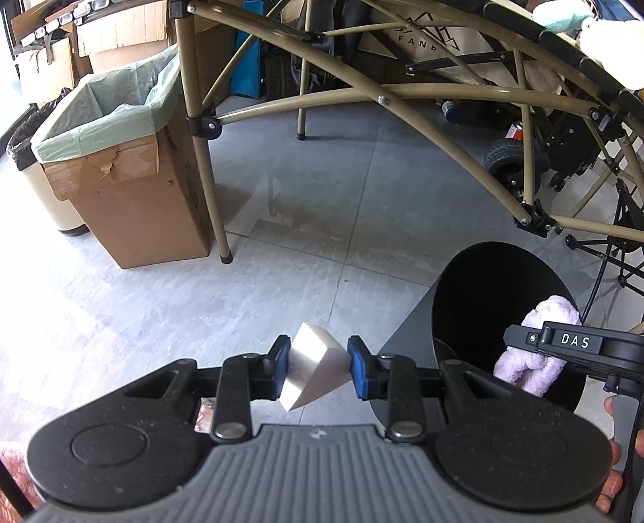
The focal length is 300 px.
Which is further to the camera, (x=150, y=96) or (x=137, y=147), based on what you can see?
(x=137, y=147)

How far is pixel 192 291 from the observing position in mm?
524

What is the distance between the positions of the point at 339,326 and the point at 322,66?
16.16 inches

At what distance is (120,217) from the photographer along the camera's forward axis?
0.410 meters

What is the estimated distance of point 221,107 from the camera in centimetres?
84.7

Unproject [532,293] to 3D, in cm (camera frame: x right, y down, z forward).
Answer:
(26.8, 3.1, 30.9)

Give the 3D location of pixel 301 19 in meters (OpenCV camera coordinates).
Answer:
(-0.043, -0.572, 0.512)

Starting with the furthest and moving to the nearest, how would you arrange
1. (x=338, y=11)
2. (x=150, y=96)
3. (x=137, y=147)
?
(x=338, y=11) → (x=137, y=147) → (x=150, y=96)

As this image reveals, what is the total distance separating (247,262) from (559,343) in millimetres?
520

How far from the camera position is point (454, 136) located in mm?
872

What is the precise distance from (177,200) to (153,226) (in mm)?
79

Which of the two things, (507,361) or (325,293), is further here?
(325,293)

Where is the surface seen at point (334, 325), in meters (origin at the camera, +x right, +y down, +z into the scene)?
(0.025, 0.099, 0.518)

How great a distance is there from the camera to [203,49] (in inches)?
24.01

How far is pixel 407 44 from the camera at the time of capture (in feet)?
1.803

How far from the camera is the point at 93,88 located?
36.2 cm

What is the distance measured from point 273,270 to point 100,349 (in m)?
0.380

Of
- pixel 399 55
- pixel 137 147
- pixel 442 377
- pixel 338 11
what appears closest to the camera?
pixel 442 377

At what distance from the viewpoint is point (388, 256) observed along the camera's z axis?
600 millimetres

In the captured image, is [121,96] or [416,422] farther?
[121,96]

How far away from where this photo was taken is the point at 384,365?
0.339 ft

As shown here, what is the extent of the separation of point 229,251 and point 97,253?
0.335 metres

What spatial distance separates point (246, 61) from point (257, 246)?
644 millimetres
